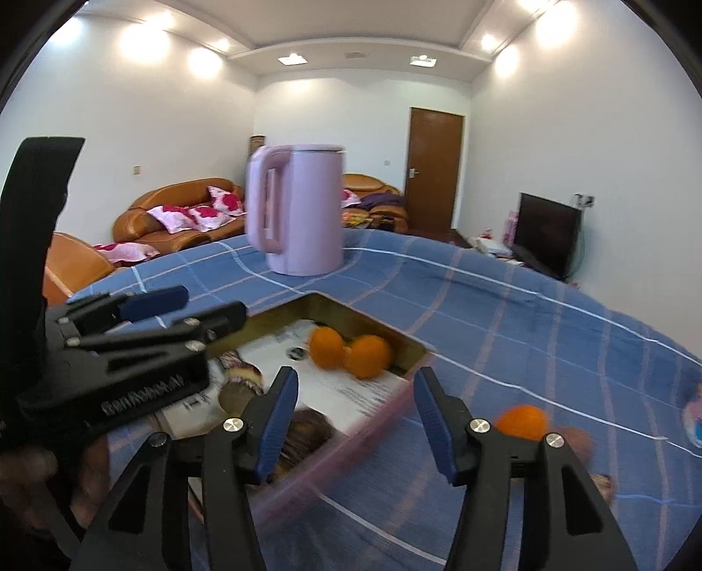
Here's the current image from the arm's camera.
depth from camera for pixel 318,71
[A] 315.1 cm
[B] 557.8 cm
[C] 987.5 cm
[A] 315.1 cm

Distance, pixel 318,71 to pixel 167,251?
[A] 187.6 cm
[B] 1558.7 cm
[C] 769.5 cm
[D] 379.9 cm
[D] 379.9 cm

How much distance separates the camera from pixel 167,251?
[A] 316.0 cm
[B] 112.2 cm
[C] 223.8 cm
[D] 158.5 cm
[D] 158.5 cm

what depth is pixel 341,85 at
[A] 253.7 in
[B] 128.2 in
[B] 128.2 in

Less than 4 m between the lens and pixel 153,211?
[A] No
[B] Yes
[B] Yes

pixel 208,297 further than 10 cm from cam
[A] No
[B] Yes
[B] Yes

